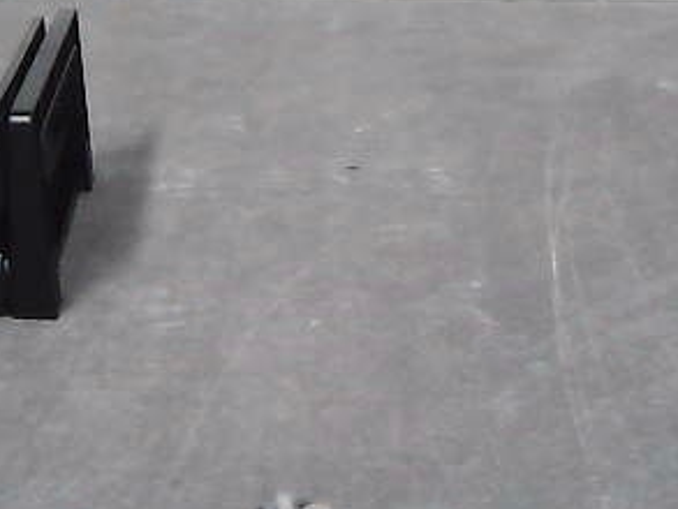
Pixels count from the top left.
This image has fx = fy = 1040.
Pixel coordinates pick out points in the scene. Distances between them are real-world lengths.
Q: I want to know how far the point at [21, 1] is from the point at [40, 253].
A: 39.1 cm
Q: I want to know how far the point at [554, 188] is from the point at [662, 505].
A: 21.2 cm
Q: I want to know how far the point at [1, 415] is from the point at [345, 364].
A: 11.5 cm
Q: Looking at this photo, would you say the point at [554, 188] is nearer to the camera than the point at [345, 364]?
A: no
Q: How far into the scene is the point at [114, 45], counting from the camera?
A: 63.5 cm
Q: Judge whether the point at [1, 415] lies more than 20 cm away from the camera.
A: yes
